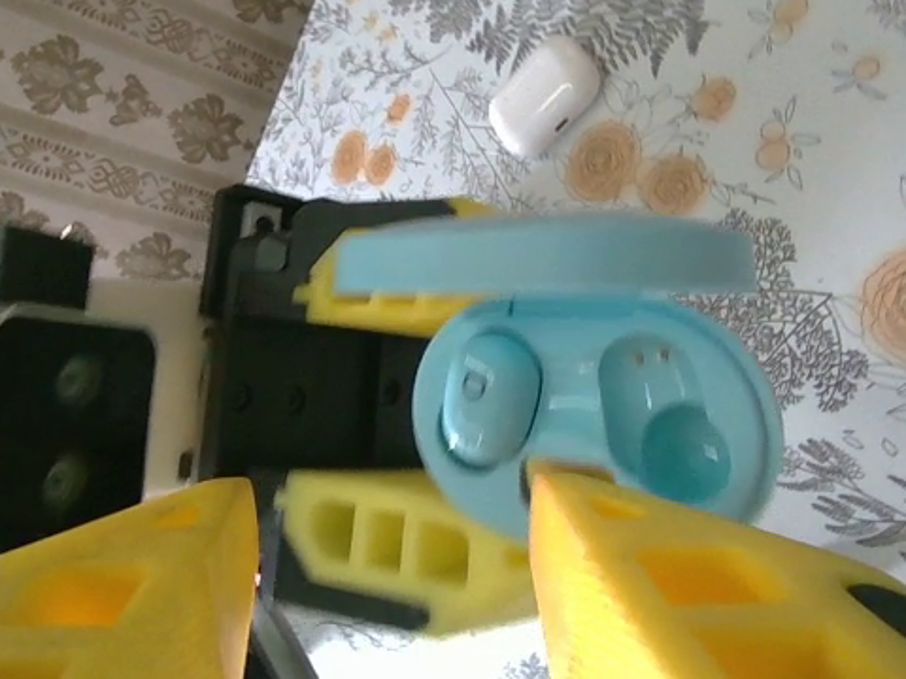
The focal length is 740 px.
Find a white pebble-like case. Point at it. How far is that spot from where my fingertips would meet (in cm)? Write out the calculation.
Where the fingertips would meet: at (394, 511), depth ≈ 9.3 cm
White pebble-like case: at (544, 95), depth ≈ 36.0 cm
Forward = object depth - fingertip depth = 36.0 - 9.3 = 26.7 cm
Right of the fingertips ≈ 7.7 cm
Down from the fingertips ≈ -10.2 cm
Distance = √(forward² + right² + down²) = √(26.7² + 7.7² + (-10.2)²) = 29.6 cm
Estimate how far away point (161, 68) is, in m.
0.66
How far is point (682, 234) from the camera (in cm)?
8.2
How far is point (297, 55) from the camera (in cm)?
62.4
